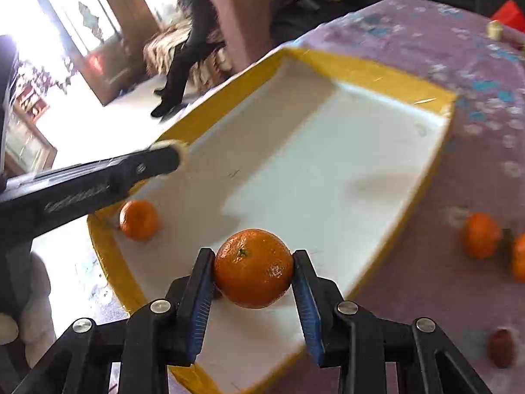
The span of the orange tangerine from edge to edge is 1.3 in.
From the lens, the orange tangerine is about 3.9 in away.
